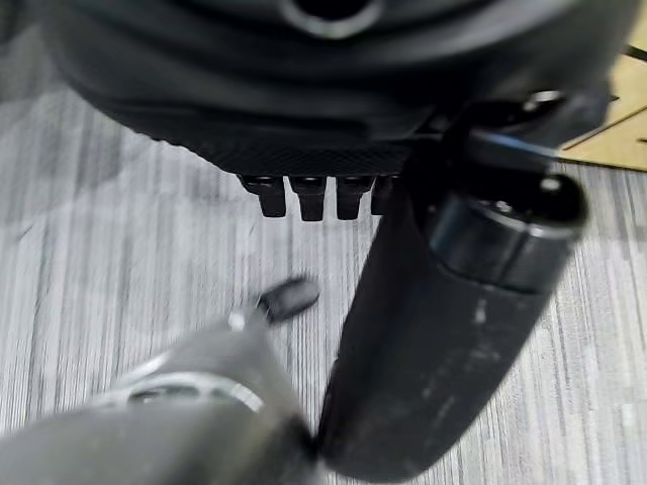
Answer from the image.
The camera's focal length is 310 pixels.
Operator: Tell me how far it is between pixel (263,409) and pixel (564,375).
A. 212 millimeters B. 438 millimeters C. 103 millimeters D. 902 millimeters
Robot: D
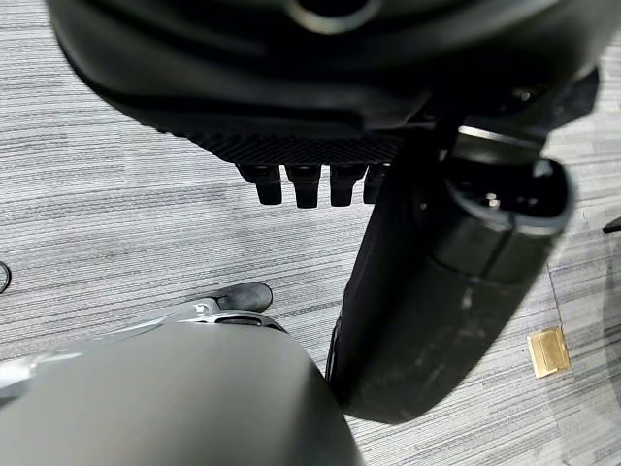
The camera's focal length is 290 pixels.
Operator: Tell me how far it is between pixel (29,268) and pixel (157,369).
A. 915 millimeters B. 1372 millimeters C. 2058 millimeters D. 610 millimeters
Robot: D
